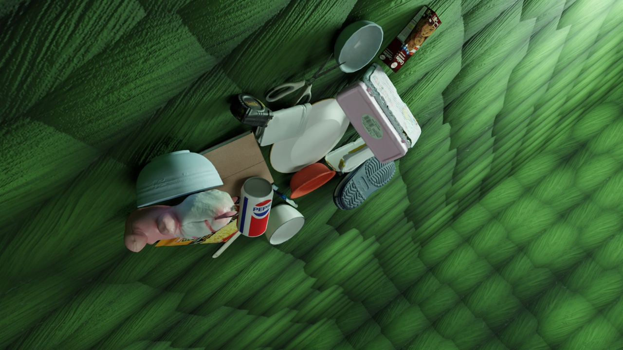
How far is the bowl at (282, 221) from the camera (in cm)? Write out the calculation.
Edges: (281, 203), (281, 243)
True span parallel to the image plane: about 10.9 cm
Span in the image = 243 - 203 = 40 px
Focal length: about 450 px
Distance = focal length * true span / span in the image = 450 * 10.9 / 40 = 122.6 cm
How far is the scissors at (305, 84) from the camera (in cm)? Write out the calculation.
Edges: (273, 101), (344, 62)
True span parallel to the image plane: about 15.5 cm
Span in the image = sqrt((344 - 273)^2 + (101 - 62)^2) = 81 px
Distance = focal length * true span / span in the image = 450 * 15.5 / 81 = 86.1 cm
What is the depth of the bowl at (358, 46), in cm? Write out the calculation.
Edges: (357, 21), (357, 70)
True span parallel to the image plane: about 9.5 cm
Span in the image = 70 - 21 = 49 px
Distance = focal length * true span / span in the image = 450 * 9.5 / 49 = 87.2 cm
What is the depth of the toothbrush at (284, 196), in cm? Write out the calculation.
Edges: (271, 185), (296, 207)
True span parallel to the image plane: about 8.9 cm
Span in the image = sqrt((296 - 271)^2 + (207 - 185)^2) = 33 px
Distance = focal length * true span / span in the image = 450 * 8.9 / 33 = 121.4 cm
